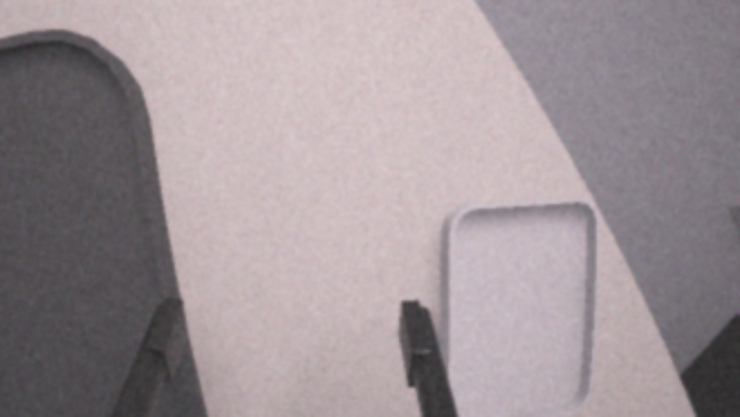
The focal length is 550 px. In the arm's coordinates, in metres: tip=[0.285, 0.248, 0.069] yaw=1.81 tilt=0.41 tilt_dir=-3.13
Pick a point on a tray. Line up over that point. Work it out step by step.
Tray: pixel (521, 310)
Spot straight below the gripper: (285, 285)
Error right in the image ≈ 0.104 m
Error up in the image ≈ -0.015 m
Image right, in the arm's axes = (cos(yaw), sin(yaw)) = (cos(1.81), sin(1.81)) = (-0.237, 0.972)
Image up, in the arm's axes = (-sin(yaw), cos(yaw)) = (-0.972, -0.237)
Move = error right × image right + error up × image up = 0.104 × (-0.237, 0.972) + (-0.015) × (-0.972, -0.237) = (-0.010, 0.105) m
Target = tip + move = (0.285, 0.248) + (-0.010, 0.105) = (0.275, 0.353) m
Distance to move = √((-0.010)² + 0.105²) = 0.105 m
Lined up before moving (within 0.02 m)? 0.105 ≥ 0.02, so no
